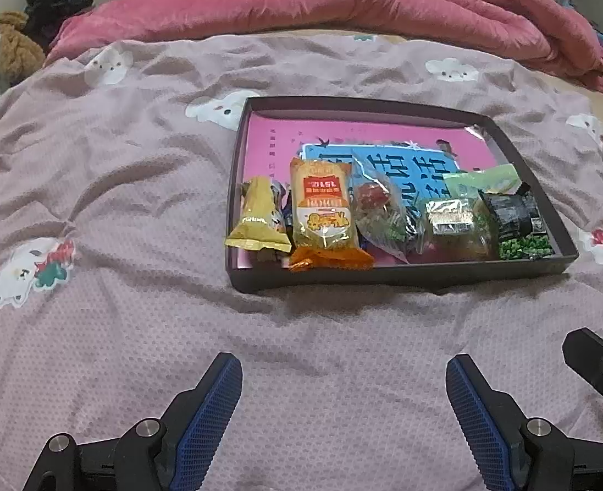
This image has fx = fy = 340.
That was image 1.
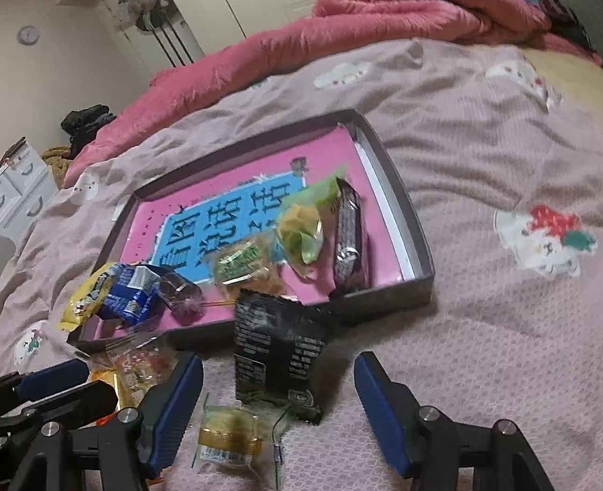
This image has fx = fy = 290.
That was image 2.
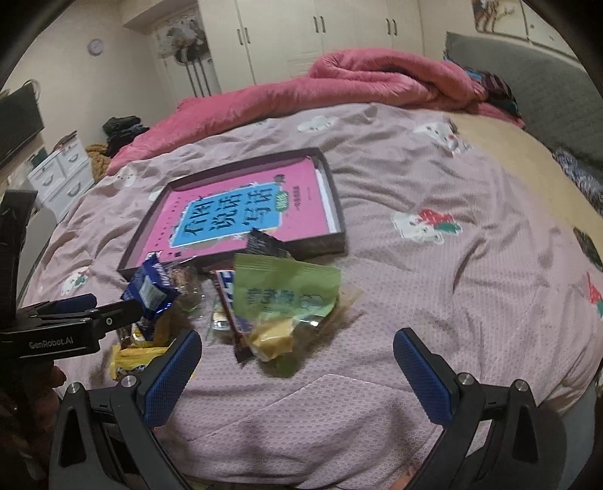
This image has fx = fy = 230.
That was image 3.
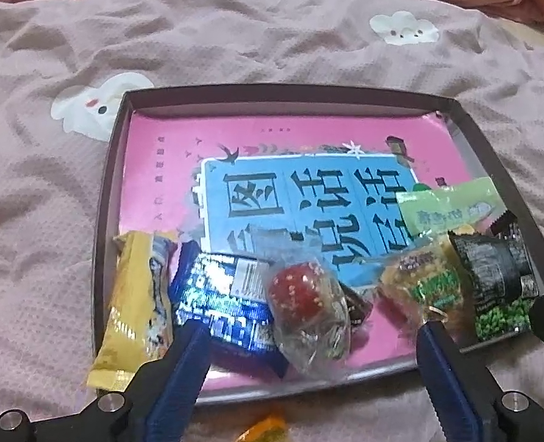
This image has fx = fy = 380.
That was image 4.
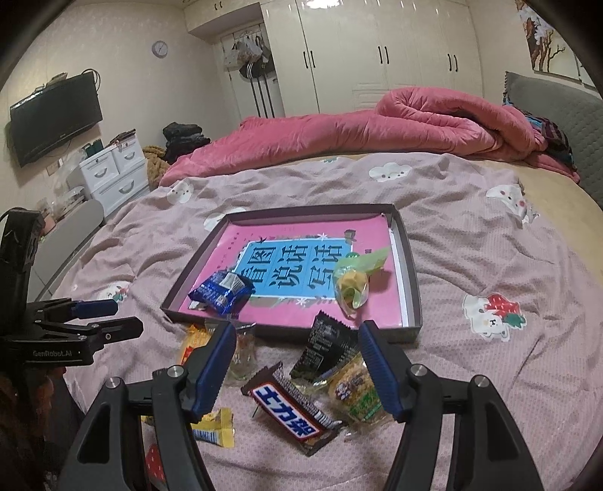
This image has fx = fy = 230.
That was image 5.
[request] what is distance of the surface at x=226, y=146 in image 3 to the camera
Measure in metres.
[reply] Around 0.472 m
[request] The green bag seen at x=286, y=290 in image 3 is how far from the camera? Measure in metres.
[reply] Around 0.164 m
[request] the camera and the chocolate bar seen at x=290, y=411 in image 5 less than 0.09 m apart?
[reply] No
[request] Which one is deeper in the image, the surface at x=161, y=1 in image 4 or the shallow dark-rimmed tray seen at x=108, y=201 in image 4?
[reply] The surface at x=161, y=1 in image 4
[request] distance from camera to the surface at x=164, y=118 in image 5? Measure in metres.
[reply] Around 1.714 m
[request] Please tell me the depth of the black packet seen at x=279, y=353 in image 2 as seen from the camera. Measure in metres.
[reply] Around 0.125 m
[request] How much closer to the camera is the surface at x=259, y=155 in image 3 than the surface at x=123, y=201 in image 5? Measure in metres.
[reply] 0.771 m
